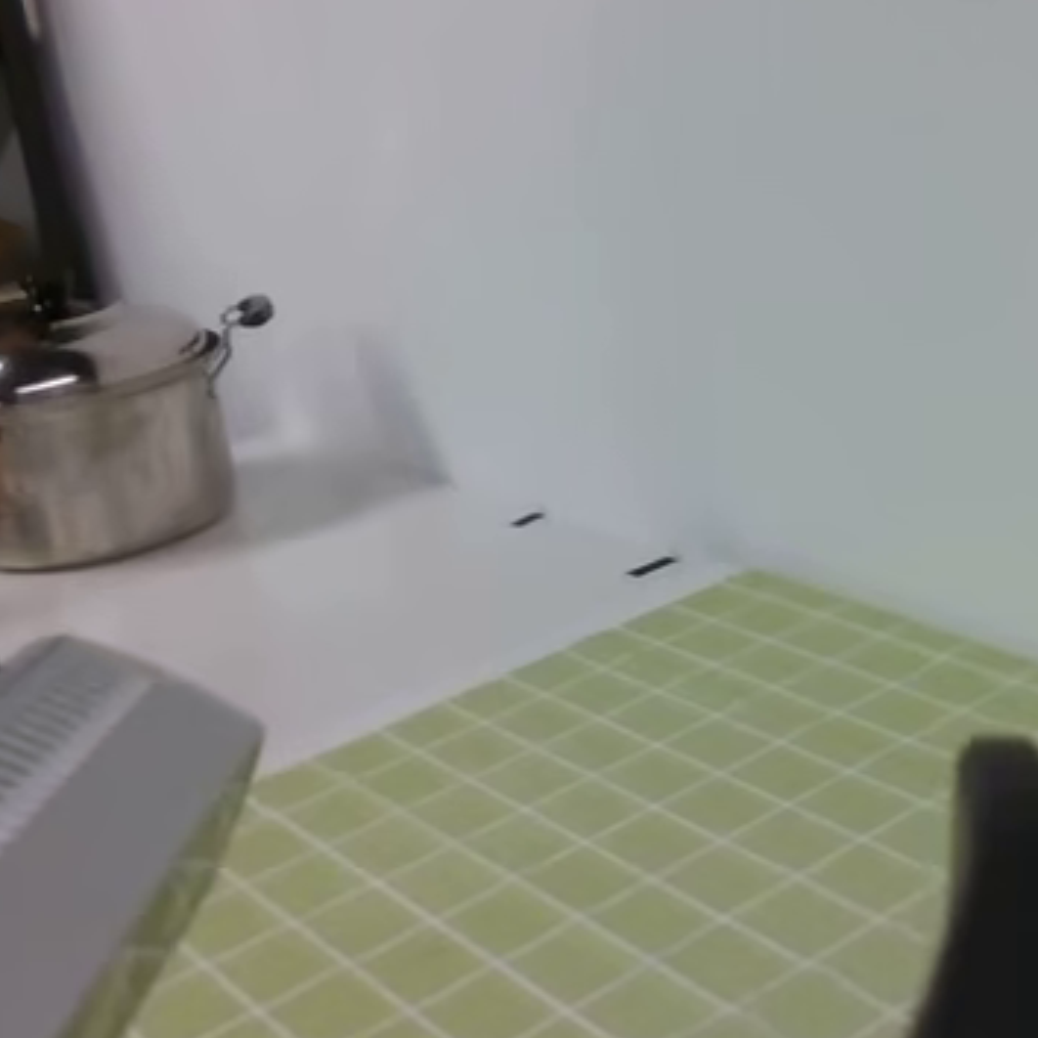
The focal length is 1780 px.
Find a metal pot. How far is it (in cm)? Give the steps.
Pixel: (74, 435)
Opposite edges: (65, 321), (106, 558)
Size in pixels = sqrt((106 - 65)^2 + (558 - 321)^2) = 241 px
Real size ≈ 18.2 cm
Depth = focal length * real size / size in pixels = 1780 * 18.2 / 241 = 134.4 cm
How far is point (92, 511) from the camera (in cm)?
127.2
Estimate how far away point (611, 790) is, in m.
0.841
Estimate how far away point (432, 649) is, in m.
1.038
